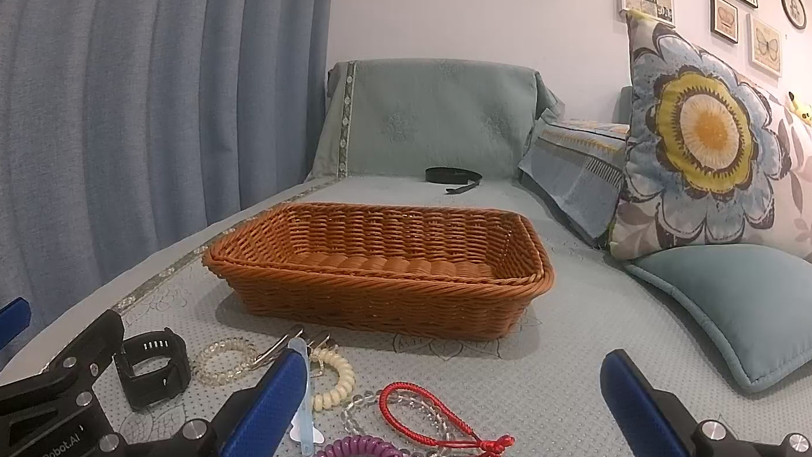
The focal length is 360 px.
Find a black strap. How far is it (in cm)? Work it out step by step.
Location: (456, 176)
Edges: (426, 180), (480, 180)
Size in the image = 480 − 426 = 54 px
Physical size ≈ 17.4 cm
Depth = focal length × physical size ÷ size in the image = 360 × 17.4 ÷ 54 = 116.0 cm
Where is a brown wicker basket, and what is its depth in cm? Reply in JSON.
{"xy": [394, 286], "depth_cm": 23.3}
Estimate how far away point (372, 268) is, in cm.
37.2
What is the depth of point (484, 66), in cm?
117.9
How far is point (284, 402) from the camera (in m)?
0.085
